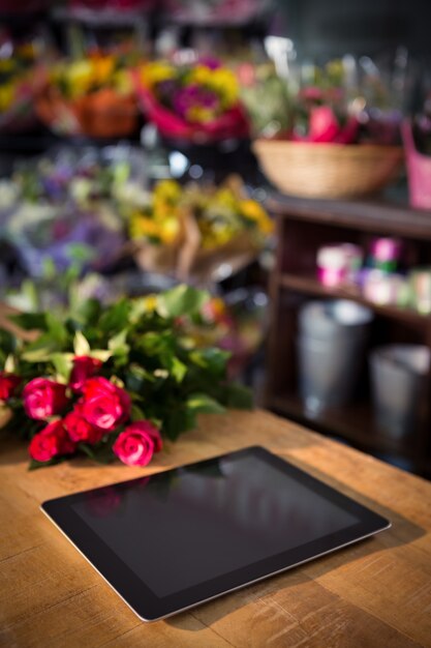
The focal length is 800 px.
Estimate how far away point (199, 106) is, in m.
2.80
